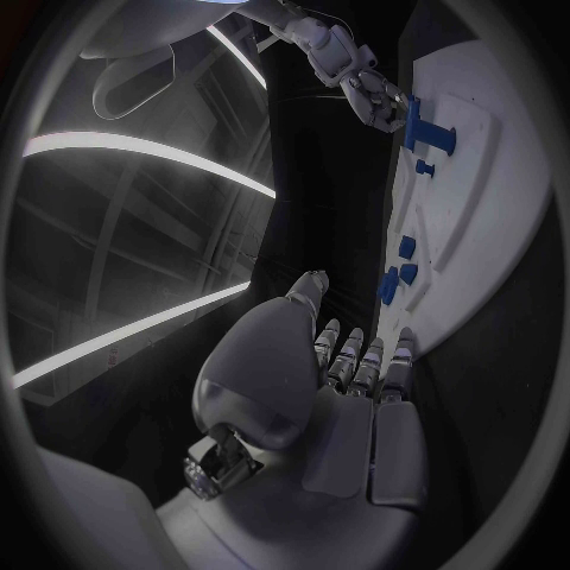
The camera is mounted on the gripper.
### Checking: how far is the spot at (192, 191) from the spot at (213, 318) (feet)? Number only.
6.1

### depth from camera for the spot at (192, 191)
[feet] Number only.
6.8

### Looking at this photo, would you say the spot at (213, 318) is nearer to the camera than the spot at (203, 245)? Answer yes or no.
Yes

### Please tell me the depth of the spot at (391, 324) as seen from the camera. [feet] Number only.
0.7

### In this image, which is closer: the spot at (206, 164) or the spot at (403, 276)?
spot at (403, 276)

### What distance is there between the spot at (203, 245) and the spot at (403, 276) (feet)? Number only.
9.7

